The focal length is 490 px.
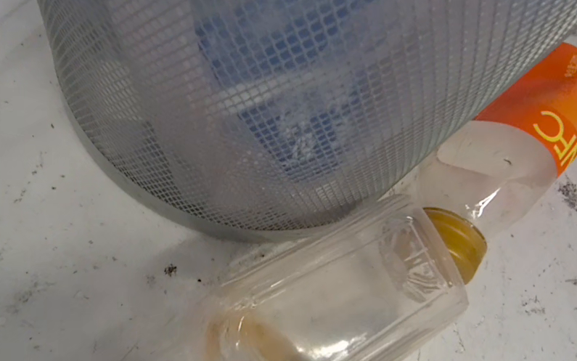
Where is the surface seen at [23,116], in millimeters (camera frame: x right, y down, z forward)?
(-138, -30, 247)

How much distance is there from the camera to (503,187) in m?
0.258

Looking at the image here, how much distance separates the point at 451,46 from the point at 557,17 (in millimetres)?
30

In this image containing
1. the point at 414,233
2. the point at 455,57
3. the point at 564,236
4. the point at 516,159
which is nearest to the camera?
the point at 455,57

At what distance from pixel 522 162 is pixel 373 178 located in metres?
0.093

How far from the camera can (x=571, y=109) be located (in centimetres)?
27.6

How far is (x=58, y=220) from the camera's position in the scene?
0.747 feet

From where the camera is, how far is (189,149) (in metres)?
0.188

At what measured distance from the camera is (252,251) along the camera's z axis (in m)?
0.250

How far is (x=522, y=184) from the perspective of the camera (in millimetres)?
262

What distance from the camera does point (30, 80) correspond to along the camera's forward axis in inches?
10.14

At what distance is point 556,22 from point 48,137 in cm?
22.1

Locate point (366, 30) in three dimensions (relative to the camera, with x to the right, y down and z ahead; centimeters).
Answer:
(1.9, -3.6, 13.5)

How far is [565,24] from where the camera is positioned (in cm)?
15.3

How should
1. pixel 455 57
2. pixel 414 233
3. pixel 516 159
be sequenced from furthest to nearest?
pixel 516 159 > pixel 414 233 > pixel 455 57

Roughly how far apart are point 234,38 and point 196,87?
2.5cm

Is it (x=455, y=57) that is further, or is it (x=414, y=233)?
(x=414, y=233)

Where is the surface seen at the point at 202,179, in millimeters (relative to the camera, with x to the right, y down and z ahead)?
(-37, 1, 202)

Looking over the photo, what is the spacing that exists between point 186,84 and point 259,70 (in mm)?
26

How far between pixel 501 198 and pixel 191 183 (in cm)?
15.8

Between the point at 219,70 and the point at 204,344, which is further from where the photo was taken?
the point at 204,344

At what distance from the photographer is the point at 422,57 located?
0.147 m
